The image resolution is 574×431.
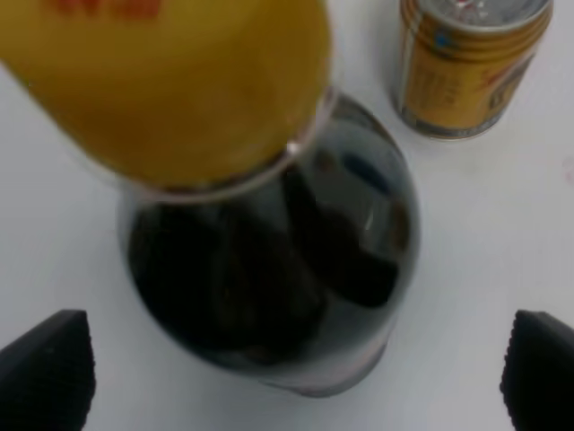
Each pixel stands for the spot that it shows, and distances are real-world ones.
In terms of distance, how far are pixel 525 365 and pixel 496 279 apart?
0.545ft

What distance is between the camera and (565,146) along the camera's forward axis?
0.953ft

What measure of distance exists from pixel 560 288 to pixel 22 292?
0.901ft

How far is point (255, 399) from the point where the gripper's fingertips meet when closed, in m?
0.153

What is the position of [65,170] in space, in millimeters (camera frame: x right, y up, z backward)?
(-126, 28, -313)

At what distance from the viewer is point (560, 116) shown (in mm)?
296

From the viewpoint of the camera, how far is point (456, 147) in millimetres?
295

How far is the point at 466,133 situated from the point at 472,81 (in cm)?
5.2

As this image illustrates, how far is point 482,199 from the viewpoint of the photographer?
28.4 centimetres

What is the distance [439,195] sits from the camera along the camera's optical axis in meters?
0.287

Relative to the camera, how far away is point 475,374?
0.256 meters

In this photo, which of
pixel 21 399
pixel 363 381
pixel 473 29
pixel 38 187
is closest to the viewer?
pixel 21 399

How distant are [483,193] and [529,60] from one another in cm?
7.1

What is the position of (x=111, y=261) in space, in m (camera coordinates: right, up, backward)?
(-0.093, -0.023, -0.291)

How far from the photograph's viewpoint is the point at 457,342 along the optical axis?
0.261 meters

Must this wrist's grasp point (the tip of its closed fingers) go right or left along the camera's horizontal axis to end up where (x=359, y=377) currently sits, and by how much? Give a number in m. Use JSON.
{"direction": "right", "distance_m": 0.030}

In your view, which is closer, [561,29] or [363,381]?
[363,381]

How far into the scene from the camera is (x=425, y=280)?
27.3cm

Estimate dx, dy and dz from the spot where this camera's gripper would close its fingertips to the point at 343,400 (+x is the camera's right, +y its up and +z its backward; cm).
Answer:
(2.3, -5.5, -13.7)

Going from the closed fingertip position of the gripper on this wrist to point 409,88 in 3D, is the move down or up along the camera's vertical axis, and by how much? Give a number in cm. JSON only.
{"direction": "up", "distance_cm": 9.4}

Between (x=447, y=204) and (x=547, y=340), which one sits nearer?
(x=547, y=340)

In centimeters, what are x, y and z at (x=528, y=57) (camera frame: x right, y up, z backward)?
(10.6, 7.1, -23.8)

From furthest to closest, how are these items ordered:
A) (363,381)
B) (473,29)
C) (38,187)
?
(38,187) → (363,381) → (473,29)

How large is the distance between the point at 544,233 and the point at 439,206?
0.052 m

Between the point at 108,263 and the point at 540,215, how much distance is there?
0.227 metres

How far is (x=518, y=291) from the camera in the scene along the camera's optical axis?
26.7 cm

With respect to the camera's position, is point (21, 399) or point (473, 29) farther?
point (473, 29)
